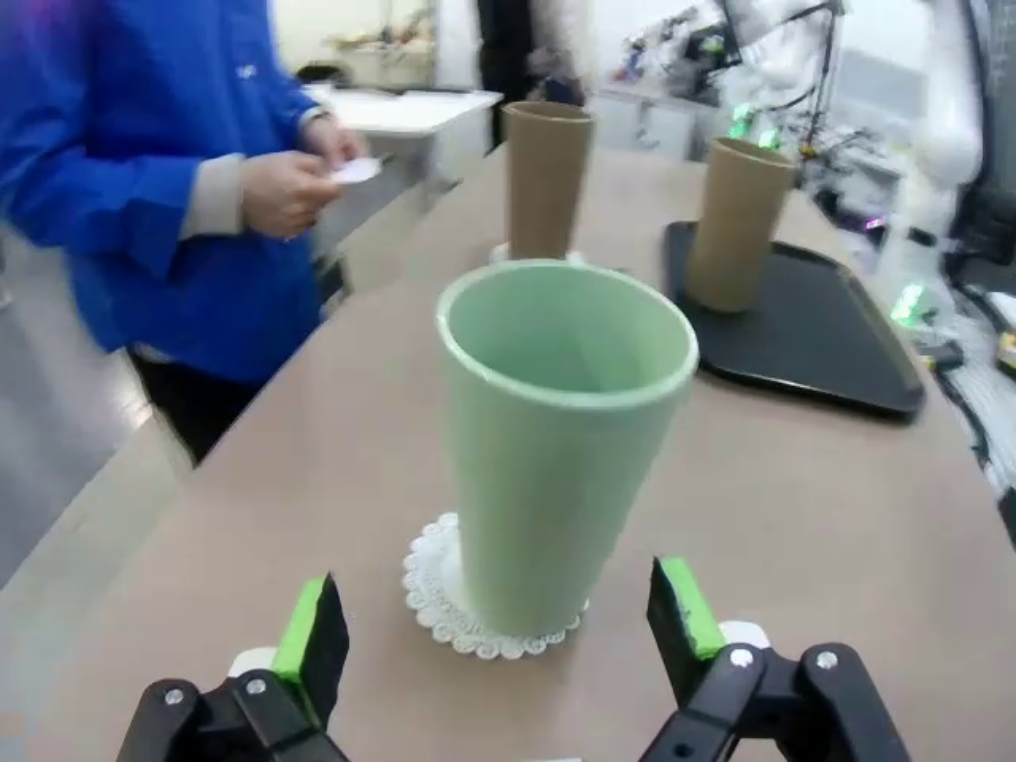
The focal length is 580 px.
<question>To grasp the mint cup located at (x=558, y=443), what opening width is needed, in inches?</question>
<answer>3.0 inches.</answer>
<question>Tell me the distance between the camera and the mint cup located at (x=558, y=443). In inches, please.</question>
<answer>6.7 inches.</answer>
